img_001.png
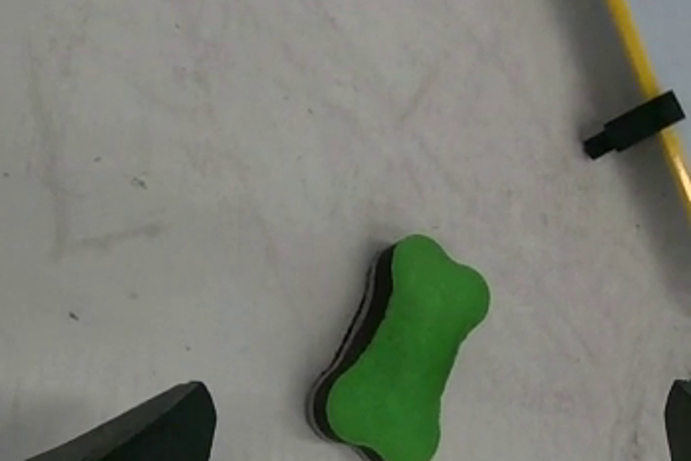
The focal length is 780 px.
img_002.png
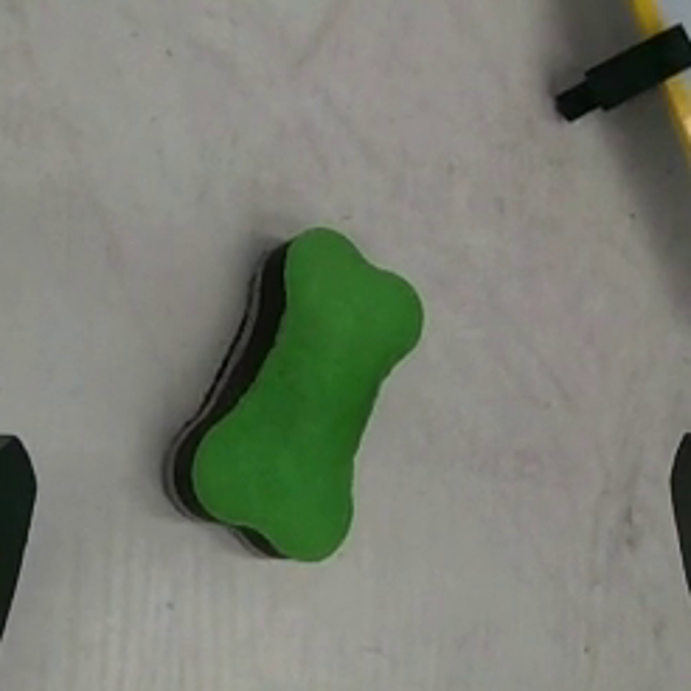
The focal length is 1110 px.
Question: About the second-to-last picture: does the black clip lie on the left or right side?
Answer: right

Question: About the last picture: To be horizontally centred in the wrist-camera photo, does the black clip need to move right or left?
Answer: left

